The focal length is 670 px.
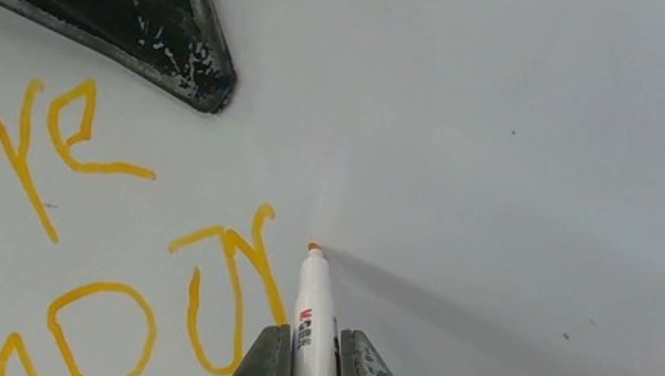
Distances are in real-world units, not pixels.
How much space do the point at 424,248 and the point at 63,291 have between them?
10.5 cm

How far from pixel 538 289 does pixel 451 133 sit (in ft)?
0.165

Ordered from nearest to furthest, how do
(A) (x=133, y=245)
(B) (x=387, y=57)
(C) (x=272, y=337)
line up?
(C) (x=272, y=337), (B) (x=387, y=57), (A) (x=133, y=245)

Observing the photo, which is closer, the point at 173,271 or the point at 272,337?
the point at 272,337

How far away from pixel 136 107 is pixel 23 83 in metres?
0.030

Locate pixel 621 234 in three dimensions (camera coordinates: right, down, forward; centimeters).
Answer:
(7.6, 1.2, 17.4)

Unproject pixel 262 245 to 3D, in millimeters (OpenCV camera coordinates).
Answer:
(-19, 16, 182)

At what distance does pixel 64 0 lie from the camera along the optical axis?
0.155 metres

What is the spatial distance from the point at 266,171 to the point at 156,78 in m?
0.036

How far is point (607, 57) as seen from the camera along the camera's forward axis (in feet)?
0.528

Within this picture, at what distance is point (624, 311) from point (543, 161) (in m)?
0.050

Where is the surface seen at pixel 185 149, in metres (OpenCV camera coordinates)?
(-0.038, -0.010, 0.175)

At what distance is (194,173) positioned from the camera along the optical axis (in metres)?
0.177

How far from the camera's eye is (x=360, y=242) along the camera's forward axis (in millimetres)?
179

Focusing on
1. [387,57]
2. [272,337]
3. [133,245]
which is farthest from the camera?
[133,245]

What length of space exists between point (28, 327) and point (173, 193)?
2.61 inches

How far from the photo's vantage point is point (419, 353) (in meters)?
0.189

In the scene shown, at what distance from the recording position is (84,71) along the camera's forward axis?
170 mm

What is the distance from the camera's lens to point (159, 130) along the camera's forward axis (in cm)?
17.4

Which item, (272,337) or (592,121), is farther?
(592,121)

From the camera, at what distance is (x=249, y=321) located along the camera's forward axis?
0.190m

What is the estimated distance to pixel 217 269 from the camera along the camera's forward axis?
18.6cm
